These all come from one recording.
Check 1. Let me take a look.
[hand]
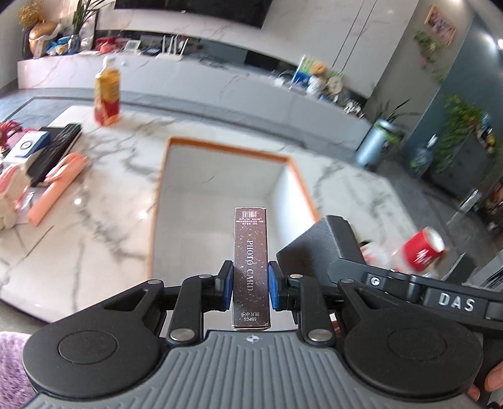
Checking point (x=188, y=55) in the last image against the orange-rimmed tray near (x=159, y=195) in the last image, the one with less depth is the orange-rimmed tray near (x=159, y=195) in the last image.
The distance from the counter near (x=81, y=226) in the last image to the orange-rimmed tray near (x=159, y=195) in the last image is 17 centimetres.
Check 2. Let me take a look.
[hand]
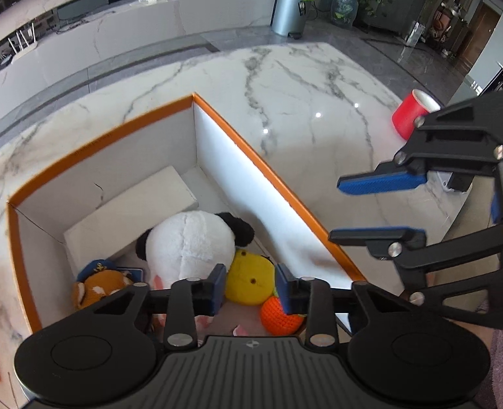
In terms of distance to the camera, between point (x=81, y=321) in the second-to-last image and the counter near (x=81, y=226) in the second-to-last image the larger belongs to the counter near (x=81, y=226) in the second-to-last image.
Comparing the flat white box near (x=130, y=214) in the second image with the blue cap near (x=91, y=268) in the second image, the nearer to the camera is the blue cap.
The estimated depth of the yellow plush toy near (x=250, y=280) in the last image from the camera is 23 centimetres.
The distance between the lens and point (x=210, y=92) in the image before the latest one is 160 centimetres.
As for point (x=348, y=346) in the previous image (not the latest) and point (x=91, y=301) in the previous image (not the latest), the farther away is point (x=91, y=301) in the previous image (not the latest).
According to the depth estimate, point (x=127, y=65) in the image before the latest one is 134 centimetres from the camera.
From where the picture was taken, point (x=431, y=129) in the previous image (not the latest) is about 202 centimetres away.
